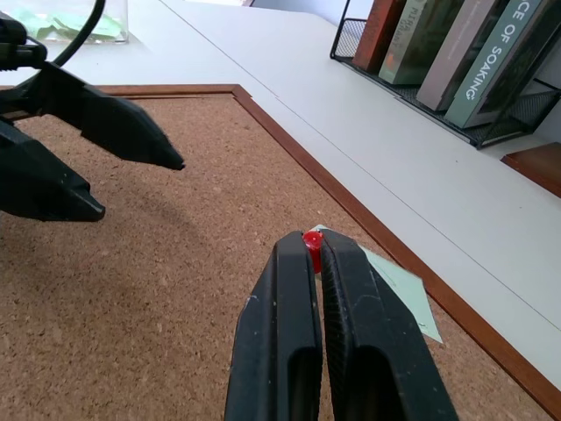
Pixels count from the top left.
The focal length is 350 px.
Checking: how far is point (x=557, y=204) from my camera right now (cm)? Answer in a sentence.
The depth of point (x=557, y=204) is 40.6 centimeters.

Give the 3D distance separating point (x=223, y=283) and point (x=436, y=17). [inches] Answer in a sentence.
From point (x=223, y=283) to point (x=436, y=17) it is 22.5 inches.

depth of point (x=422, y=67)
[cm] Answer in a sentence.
The distance between the lens and point (x=422, y=67) is 59.0 centimeters.

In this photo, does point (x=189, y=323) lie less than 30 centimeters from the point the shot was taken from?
Yes.

